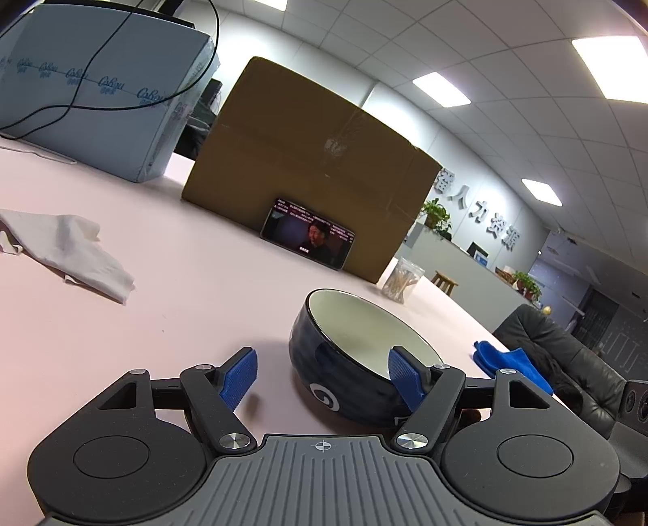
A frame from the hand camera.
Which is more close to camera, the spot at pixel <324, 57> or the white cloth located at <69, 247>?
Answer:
white cloth located at <69, 247>
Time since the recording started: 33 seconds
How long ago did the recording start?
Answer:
33 seconds ago
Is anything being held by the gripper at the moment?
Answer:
No, nothing is clamped between its fingers.
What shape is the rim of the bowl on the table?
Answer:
The bowl has a round rim.
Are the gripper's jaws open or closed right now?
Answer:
They are open.
